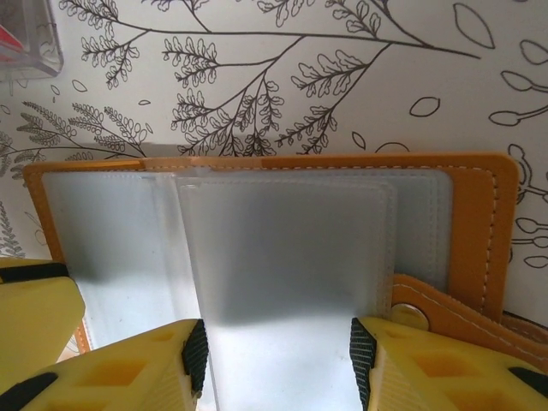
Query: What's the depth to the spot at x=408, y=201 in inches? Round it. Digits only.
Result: 3
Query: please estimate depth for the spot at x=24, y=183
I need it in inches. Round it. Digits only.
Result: 6
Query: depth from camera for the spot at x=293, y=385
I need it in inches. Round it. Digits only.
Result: 4
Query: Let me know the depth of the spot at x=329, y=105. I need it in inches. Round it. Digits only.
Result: 3
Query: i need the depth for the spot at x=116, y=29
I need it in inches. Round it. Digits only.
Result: 4
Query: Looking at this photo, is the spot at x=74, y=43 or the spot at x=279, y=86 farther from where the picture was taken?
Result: spot at x=74, y=43
